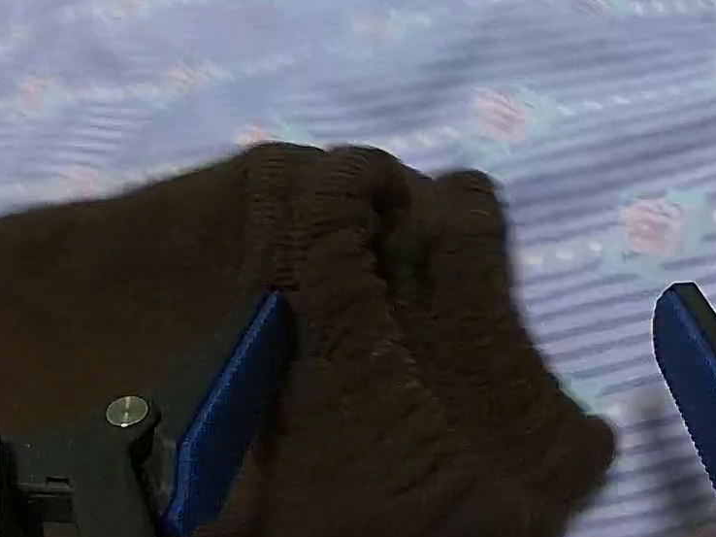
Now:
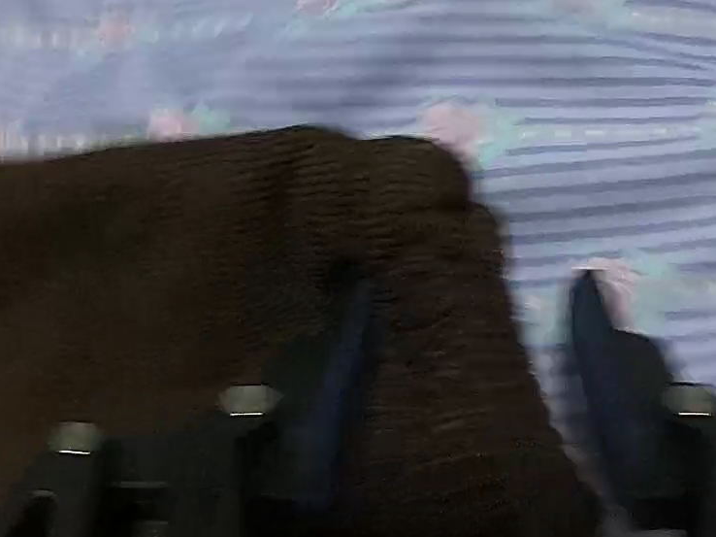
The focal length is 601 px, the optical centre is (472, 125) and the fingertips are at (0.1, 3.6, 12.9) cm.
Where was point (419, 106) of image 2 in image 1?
[469, 99]
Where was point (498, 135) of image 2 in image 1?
[539, 113]
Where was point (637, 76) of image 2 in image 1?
[648, 50]
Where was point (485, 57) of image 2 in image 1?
[517, 54]
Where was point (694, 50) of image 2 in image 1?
[693, 26]
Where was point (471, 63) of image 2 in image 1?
[506, 60]
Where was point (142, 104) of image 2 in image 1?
[225, 130]
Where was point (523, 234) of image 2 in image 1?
[572, 188]
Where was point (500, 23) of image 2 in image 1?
[524, 26]
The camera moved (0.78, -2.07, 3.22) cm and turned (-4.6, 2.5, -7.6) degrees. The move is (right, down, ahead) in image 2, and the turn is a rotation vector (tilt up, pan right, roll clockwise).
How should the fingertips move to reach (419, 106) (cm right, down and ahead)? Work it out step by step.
Same point in image 1: (469, 99)
Lens distortion: small
Without the rotation = (469, 99) rotated by (4.6, -2.5, 7.6) degrees = (449, 49)
Disparity in y = 49 − 106 = -57 px
Pixels from centre = 49 − 125 = -76 px
Depth = (focal length × move down − pixels from centre × move ahead) ÷ disparity = (601 × (-2.07) − (-76) × 3.22) ÷ (-57) = (-1244.07 − (-244.72)) ÷ (-57) = -999.35 ÷ (-57) = 17.5 cm
Right of the camera = (x − centre x) × depth ÷ focal length = (419 − 472) × 17.5 ÷ 601 = -1.5 cm
Down from the camera = (y − centre y) × depth ÷ focal length = (106 − 125) × 17.5 ÷ 601 = -0.6 cm
From the fingertips = (right, down, depth) − fingertips = (-1.5, -0.6, 17.5) − (0.1, 3.6, 12.9) = (-1.6, -4.2, 4.6) cm
Between the fingers? no
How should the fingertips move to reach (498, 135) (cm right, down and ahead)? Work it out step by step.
Same point in image 1: (539, 113)
Lens distortion: small
Without the rotation = (539, 113) rotated by (4.6, -2.5, 7.6) degrees = (517, 72)
Disparity in y = 72 − 135 = -63 px
Pixels from centre = 72 − 125 = -53 px
Depth = (focal length × move down − pixels from centre × move ahead) ÷ disparity = (601 × (-2.07) − (-53) × 3.22) ÷ (-63) = (-1244.07 − (-170.66)) ÷ (-63) = -1073.41 ÷ (-63) = 17.0 cm
Right of the camera = (x − centre x) × depth ÷ focal length = (498 − 472) × 17.0 ÷ 601 = 0.7 cm
Down from the camera = (y − centre y) × depth ÷ focal length = (135 − 125) × 17.0 ÷ 601 = 0.3 cm
From the fingertips = (right, down, depth) − fingertips = (0.7, 0.3, 17.0) − (0.1, 3.6, 12.9) = (0.6, -3.3, 4.1) cm
Between the fingers? no
